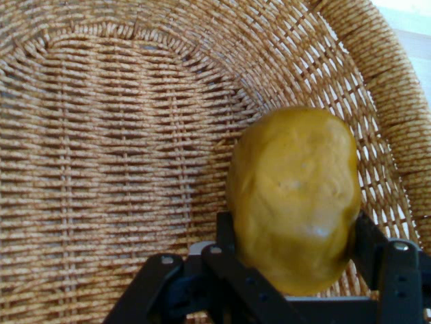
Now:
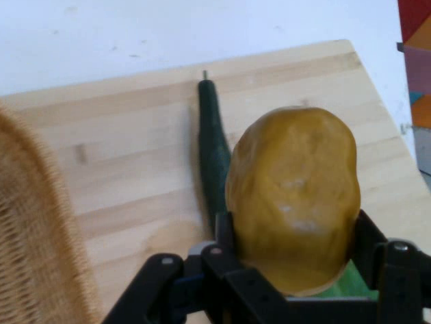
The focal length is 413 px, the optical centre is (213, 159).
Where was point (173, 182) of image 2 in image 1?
out of view
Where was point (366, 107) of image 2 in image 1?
out of view
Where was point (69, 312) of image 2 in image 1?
hidden
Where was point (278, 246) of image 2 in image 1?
moved
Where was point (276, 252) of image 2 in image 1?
moved
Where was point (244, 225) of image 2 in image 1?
moved
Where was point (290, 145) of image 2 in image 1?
moved
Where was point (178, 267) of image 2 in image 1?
on the gripper
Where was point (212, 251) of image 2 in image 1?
on the gripper
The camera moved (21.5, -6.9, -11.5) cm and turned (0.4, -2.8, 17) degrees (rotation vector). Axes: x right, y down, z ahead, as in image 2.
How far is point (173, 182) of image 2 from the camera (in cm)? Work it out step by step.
In image 1: out of view, so can't triangulate
Depth ≈ 40.5 cm
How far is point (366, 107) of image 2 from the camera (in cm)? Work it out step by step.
In image 1: out of view, so can't triangulate
Depth ≈ 48.1 cm
